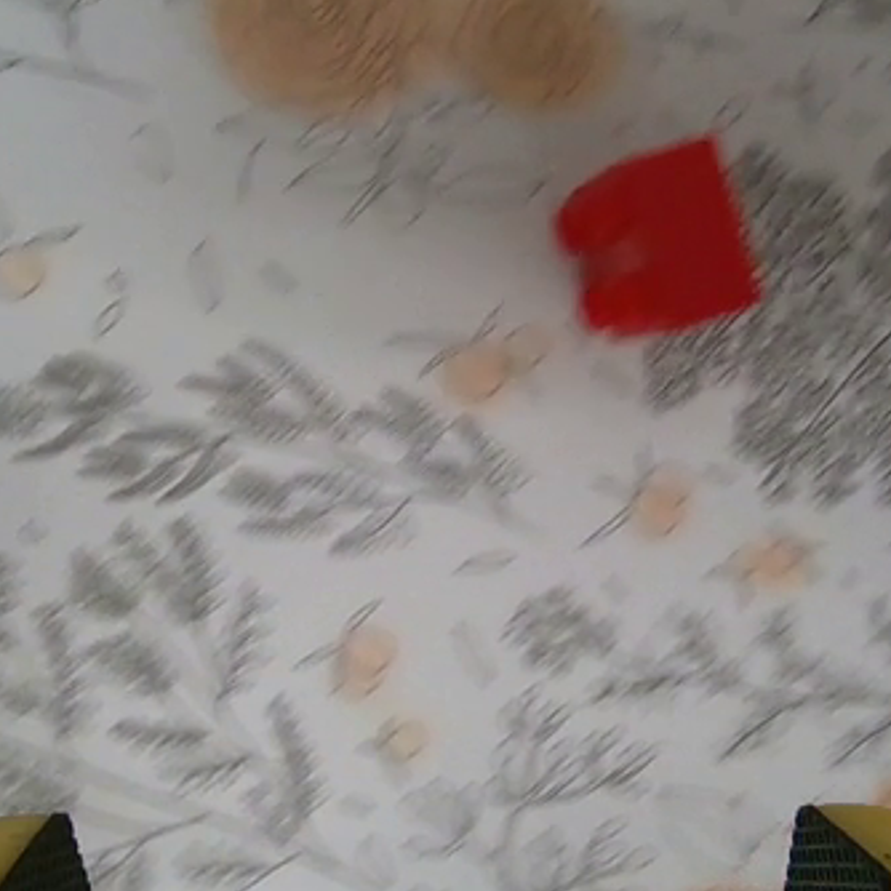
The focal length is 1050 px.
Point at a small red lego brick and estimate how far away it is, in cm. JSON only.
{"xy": [652, 230], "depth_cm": 18.1}
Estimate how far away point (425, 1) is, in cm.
20.3
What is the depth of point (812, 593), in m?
0.23
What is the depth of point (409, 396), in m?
0.21
